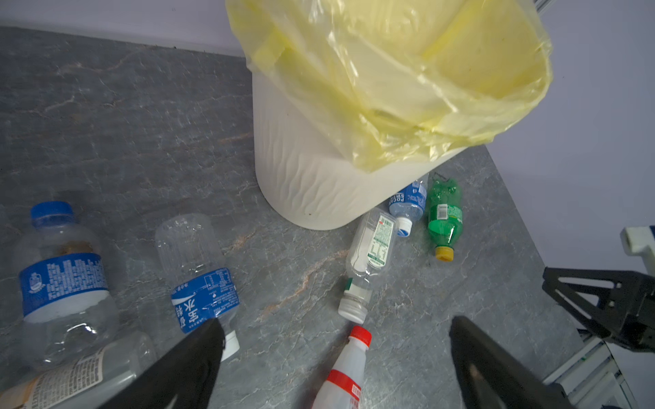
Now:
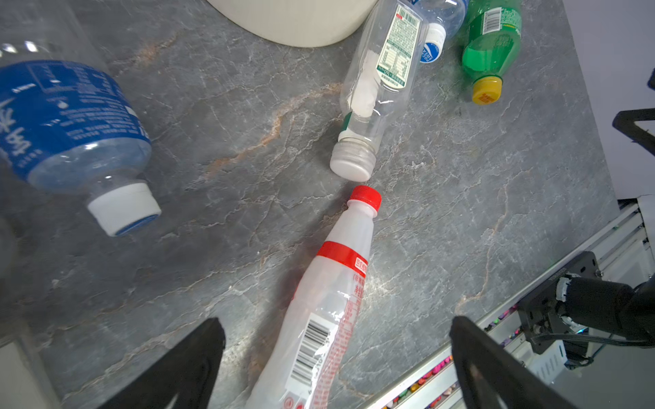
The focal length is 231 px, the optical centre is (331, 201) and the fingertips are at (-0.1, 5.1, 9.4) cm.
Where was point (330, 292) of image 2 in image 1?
out of view
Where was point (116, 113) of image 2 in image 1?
[231, 293]
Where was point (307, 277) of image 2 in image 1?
[319, 397]
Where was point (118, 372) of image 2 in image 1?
out of view
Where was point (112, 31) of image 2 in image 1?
[224, 231]
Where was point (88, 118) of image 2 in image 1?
[222, 300]
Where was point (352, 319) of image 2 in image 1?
out of view
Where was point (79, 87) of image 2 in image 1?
[220, 283]
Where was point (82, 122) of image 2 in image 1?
[220, 303]
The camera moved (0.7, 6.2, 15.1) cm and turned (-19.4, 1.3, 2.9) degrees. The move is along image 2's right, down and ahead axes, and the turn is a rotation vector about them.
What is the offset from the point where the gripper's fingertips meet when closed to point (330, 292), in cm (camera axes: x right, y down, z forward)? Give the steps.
Match in image 1: out of view, so can't triangulate
Depth by eye ≈ 17.2 cm
Right of the camera ≈ -0.1 cm
Down from the camera ≈ 6.4 cm
From the fingertips = (right, down, depth) − fingertips = (-0.1, 6.4, 17.2) − (-0.1, 5.1, 9.4) = (0.0, 1.3, 7.8) cm
Would closing now pinch that exact spot? no
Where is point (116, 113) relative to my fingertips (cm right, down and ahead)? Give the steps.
Match in image 1: (231, 293)
Lens distortion: small
Corrected for the turn = (231, 293) rotated by (19.4, -1.3, -2.9) degrees = (235, 215)
Shift in x = 235 − 116 = 119 px
Pixels from centre = 235 − 331 = -96 px
Depth = (focal length × move right − pixels from centre × move ahead) ÷ shift = (231 × 0.7 − (-96) × 15.1) ÷ 119 = (161.7 − (-1449.6)) ÷ 119 = 1611.3 ÷ 119 = 13.5 cm
Right of the camera ≈ -12.7 cm
Down from the camera ≈ -4.8 cm
From the fingertips = (right, down, depth) − fingertips = (-12.7, -4.8, 13.5) − (-0.1, 5.1, 9.4) = (-12.6, -9.9, 4.1) cm
Would closing now pinch that exact spot? no
